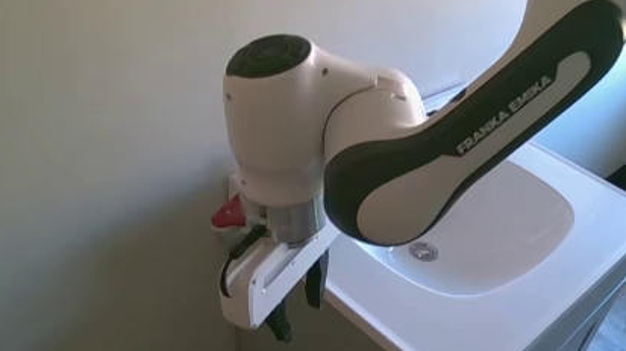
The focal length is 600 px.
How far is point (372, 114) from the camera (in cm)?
49.5
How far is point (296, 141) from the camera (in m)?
0.511
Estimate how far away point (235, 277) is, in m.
0.569
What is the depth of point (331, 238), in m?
0.690
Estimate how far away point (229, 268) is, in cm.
55.8
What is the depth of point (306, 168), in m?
0.538
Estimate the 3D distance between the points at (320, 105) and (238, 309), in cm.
21.5
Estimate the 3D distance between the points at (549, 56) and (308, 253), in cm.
33.2
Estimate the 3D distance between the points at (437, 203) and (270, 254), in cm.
19.1
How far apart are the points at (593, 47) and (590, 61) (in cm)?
1.0
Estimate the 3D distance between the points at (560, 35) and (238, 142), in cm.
27.3
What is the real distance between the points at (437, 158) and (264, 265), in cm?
21.7
